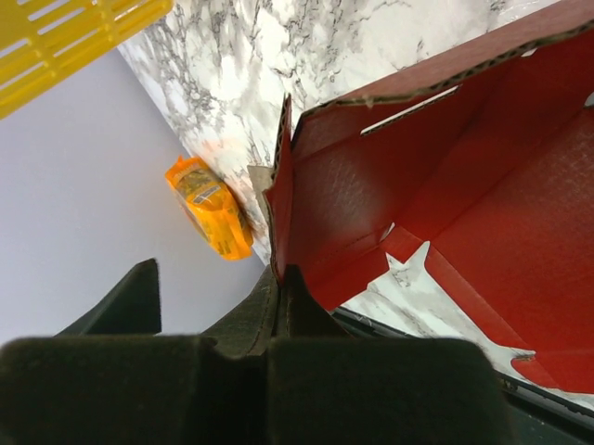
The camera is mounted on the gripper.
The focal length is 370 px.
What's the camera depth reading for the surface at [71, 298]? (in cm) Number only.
67.9
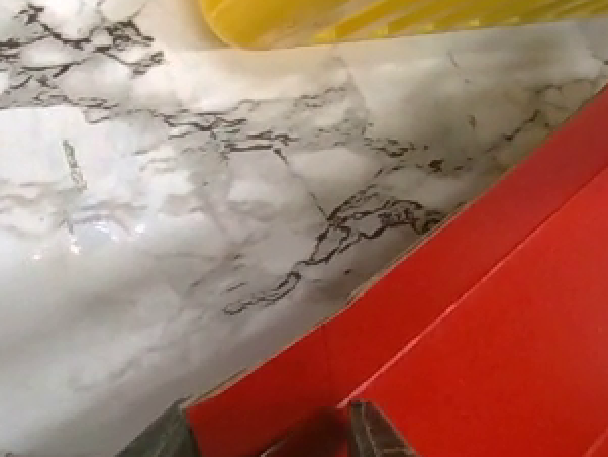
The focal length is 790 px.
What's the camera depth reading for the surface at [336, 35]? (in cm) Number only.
17.8
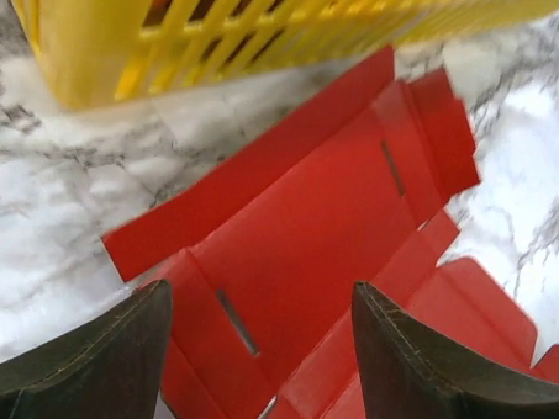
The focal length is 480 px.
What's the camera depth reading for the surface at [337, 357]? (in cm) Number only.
22.1
